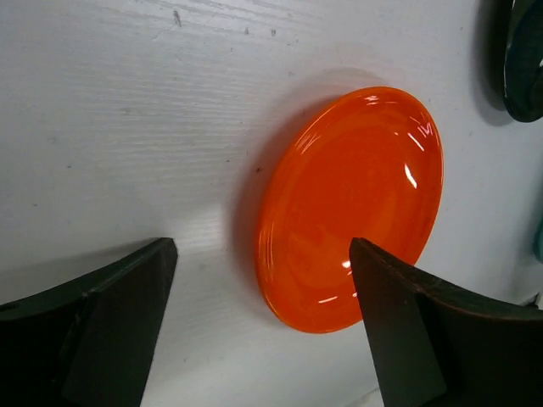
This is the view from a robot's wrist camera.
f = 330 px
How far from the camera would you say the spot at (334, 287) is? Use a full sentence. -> In this image, the depth of the spot at (334, 287) is roughly 21.6 cm.
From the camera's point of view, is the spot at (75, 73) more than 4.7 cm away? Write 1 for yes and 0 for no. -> 1
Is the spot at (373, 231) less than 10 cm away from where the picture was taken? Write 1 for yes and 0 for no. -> 0
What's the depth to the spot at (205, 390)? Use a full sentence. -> The picture puts the spot at (205, 390) at a depth of 19.2 cm.
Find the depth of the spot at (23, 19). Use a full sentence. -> The range from the camera to the spot at (23, 19) is 10.1 cm.
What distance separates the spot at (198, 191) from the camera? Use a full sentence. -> From the lens, the spot at (198, 191) is about 15.0 cm away.
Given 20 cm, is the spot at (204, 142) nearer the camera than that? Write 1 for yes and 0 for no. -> 1
